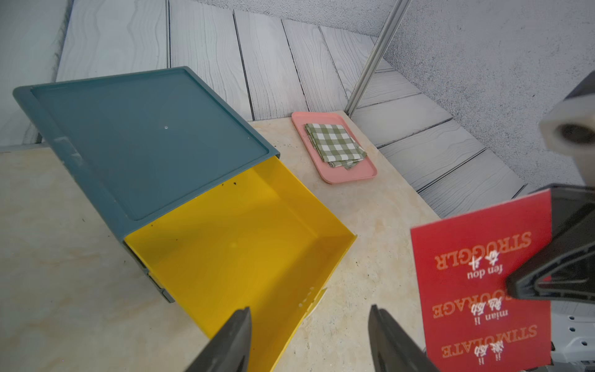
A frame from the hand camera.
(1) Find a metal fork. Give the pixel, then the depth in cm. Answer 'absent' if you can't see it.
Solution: absent
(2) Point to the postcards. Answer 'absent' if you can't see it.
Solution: (x=477, y=290)
